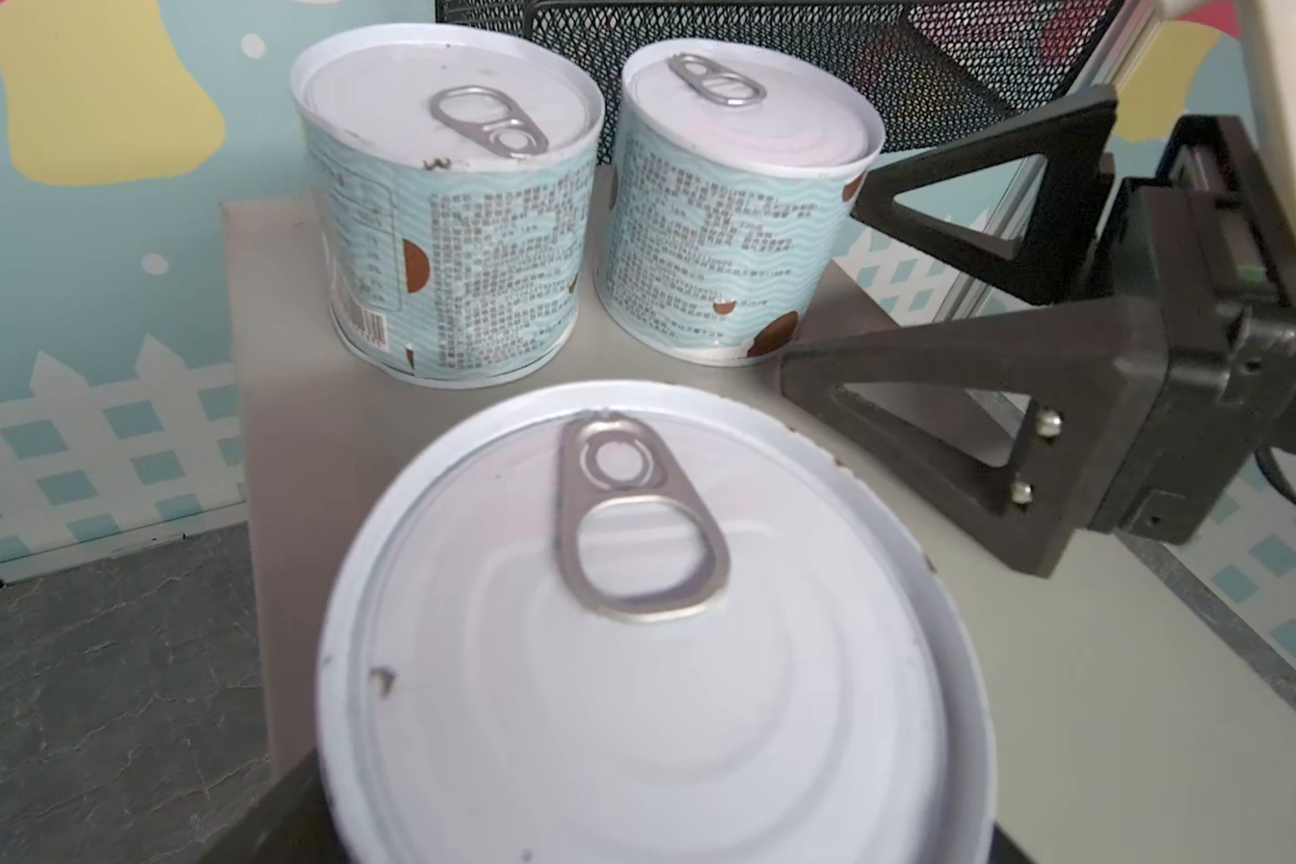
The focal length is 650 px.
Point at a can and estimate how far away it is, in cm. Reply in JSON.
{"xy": [448, 118], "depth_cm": 15.0}
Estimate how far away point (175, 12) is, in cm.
34.3
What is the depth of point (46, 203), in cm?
37.4
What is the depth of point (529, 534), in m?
0.08
